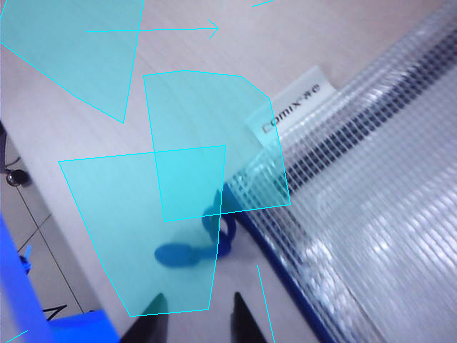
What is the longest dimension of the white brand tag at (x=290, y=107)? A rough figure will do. About 0.04 m.
